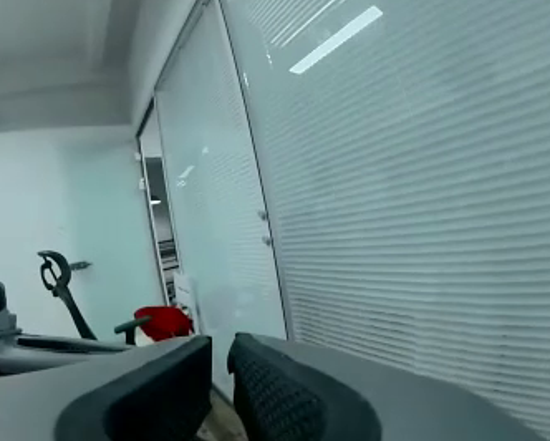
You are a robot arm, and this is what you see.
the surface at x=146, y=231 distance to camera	237.4 centimetres
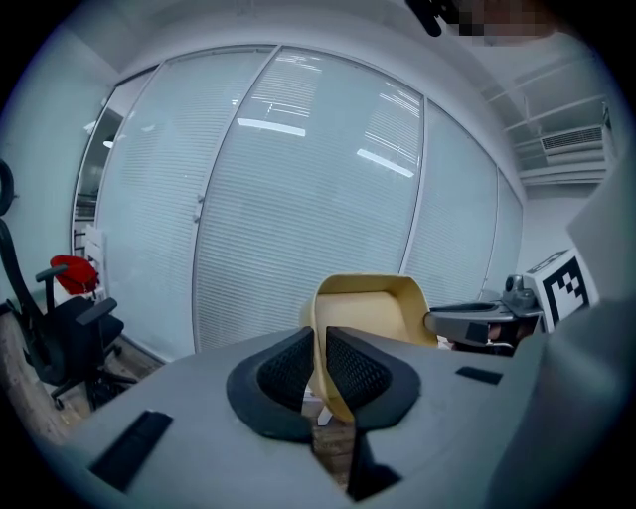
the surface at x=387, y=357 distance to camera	6.4 centimetres
